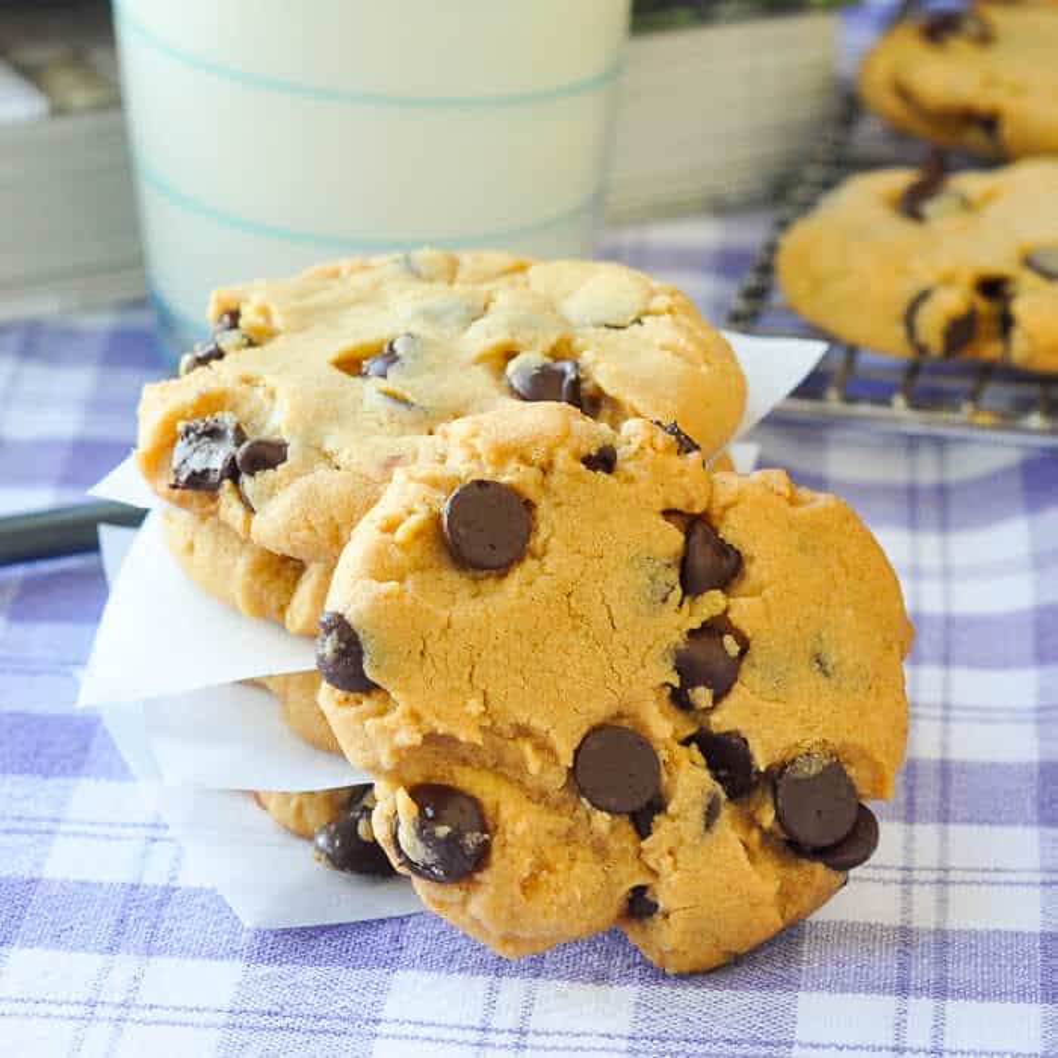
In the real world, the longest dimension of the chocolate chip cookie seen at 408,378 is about 7.5 cm.
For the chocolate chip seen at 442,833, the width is 1.1 cm.
